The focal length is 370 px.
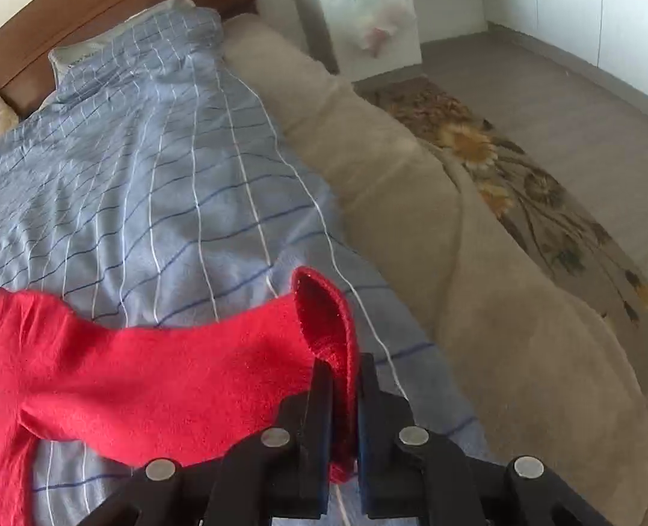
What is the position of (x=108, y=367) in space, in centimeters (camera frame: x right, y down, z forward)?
(-16.6, 7.9, 24.1)

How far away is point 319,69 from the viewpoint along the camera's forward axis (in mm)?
647

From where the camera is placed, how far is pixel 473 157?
1095mm

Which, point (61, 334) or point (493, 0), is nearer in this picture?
point (61, 334)

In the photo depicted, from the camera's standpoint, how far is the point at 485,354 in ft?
0.686

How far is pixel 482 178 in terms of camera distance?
1.028 metres

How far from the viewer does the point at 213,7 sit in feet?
4.235

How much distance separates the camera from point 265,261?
25.4cm

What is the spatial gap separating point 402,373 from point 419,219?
152mm

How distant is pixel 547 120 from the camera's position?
3.765 ft

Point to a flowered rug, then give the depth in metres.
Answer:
(535,192), 0.941 metres

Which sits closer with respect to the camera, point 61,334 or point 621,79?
point 61,334

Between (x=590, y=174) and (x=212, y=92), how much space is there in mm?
1094

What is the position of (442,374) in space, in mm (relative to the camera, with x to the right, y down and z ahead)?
(65, 61, 189)

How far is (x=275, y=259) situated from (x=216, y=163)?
0.511ft

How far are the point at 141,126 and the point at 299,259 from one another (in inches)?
19.92

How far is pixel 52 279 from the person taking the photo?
34.8 centimetres

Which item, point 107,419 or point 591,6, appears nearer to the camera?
point 107,419
